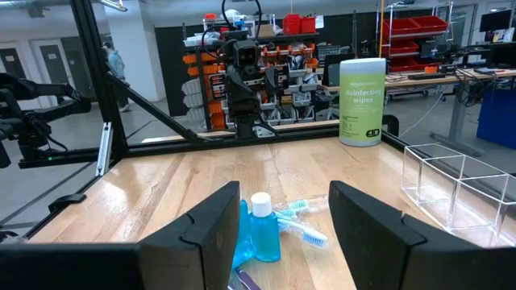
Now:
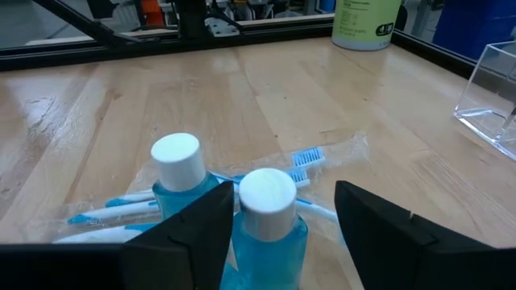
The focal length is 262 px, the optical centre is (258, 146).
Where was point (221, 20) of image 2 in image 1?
[263, 127]
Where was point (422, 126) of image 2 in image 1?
[378, 193]
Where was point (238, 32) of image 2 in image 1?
[273, 134]
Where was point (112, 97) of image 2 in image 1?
[194, 173]
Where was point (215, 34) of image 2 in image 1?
[259, 135]
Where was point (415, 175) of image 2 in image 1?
hidden
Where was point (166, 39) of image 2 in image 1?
[227, 139]
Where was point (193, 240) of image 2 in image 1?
on the gripper
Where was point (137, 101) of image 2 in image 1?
[208, 175]
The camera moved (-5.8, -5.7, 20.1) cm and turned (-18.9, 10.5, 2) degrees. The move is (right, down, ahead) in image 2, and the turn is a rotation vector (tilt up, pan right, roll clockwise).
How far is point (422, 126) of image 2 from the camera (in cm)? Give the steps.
Same point in image 1: (378, 193)
Lens distortion: small
Without the rotation = (378, 193) rotated by (18.9, -10.5, -2) degrees = (323, 102)
Disparity in x = 323 - 422 = -99 px
Pixels from centre = 323 - 258 = 65 px
Depth = (focal length * move right - pixels from centre * move ahead) / disparity = (262 * (-5.8) - 65 * 20.1) / (-99) = (-1519.6 - 1306.5) / (-99) = -2826.1 / (-99) = 28.5 cm
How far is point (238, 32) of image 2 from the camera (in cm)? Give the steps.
Same point in image 1: (273, 134)
Lens distortion: small
Without the rotation = (273, 134) rotated by (18.9, -10.5, -2) degrees = (222, 42)
Disparity in x = 222 - 238 = -16 px
Pixels from centre = 222 - 258 = -36 px
Depth = (focal length * move right - pixels from centre * move ahead) / disparity = (262 * (-5.8) - (-36) * 20.1) / (-16) = (-1519.6 - (-723.6)) / (-16) = -796 / (-16) = 49.8 cm
